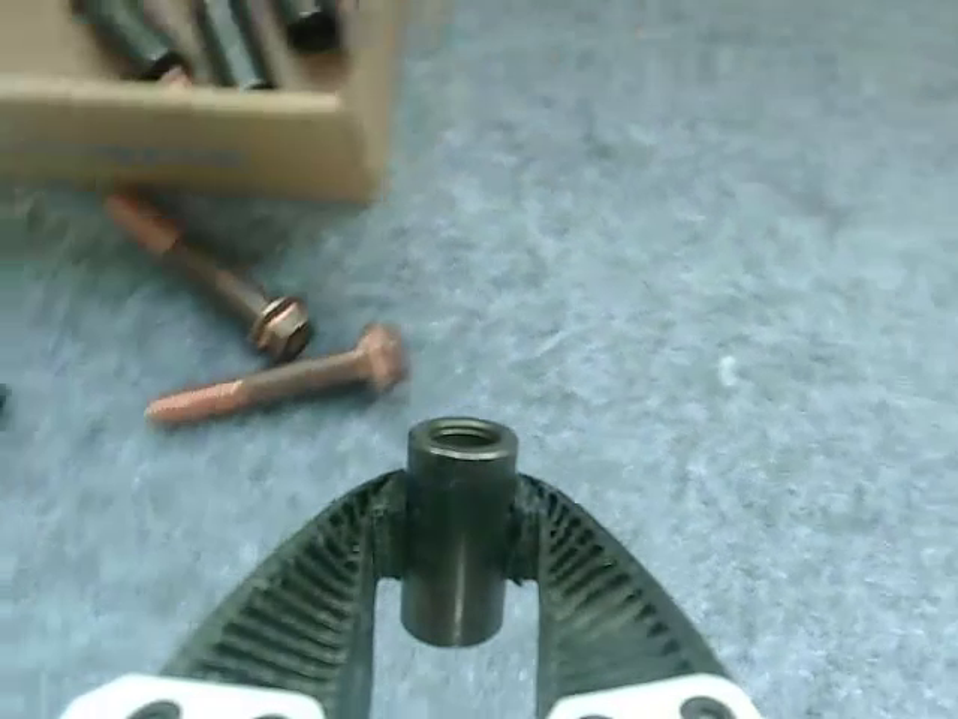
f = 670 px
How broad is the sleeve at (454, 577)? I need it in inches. 0.6 in wide.
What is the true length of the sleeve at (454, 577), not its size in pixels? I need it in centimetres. Probably 3.7 cm.
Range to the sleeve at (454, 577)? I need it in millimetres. Roughly 107 mm from the viewpoint.
